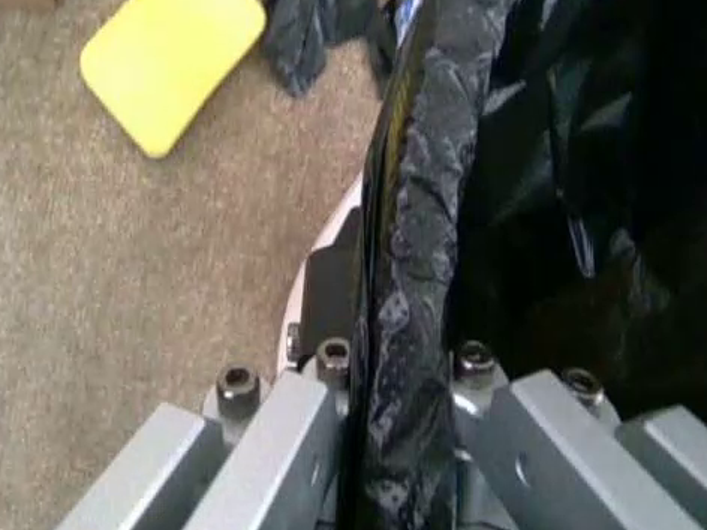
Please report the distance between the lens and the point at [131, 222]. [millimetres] That's 312 mm.
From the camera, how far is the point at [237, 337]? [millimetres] Close to 332 mm.
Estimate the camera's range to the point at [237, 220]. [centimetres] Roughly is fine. The point at [237, 220] sits about 34 cm away.
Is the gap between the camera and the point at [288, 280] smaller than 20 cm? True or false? false
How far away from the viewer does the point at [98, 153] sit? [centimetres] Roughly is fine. Roughly 31 cm.
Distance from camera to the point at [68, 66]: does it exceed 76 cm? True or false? false
